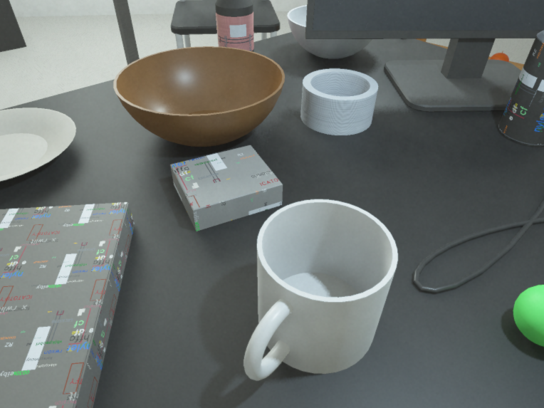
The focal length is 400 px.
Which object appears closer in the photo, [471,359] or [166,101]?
[471,359]

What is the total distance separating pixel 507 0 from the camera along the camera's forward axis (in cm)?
54.0

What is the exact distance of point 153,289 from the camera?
0.321 m

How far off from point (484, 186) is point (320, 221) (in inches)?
9.34

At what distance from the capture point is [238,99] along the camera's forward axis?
1.791 feet

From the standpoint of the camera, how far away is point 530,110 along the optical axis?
1.530 ft

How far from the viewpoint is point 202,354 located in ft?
0.915

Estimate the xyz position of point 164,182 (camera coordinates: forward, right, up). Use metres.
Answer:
(0.427, -0.114, 0.023)

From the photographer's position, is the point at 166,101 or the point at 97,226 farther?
the point at 166,101

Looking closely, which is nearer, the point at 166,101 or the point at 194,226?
the point at 194,226

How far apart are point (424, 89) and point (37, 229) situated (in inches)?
20.76

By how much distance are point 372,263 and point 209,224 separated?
158mm

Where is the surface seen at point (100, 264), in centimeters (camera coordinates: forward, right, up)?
(30.4, -13.1, -4.6)

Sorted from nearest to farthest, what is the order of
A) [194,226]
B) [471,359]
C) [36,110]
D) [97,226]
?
[471,359]
[97,226]
[194,226]
[36,110]

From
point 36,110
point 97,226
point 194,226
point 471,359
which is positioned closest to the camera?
point 471,359

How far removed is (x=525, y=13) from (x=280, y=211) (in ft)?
1.702

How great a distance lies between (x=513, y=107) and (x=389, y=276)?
0.375m

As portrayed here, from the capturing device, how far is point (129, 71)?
49.1cm

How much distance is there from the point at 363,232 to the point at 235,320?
115 millimetres

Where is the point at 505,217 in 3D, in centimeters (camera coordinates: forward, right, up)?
(39.1, 22.9, -1.3)

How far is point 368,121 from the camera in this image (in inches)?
20.15

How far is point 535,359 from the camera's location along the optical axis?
0.915ft

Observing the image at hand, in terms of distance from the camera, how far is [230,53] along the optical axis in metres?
0.544
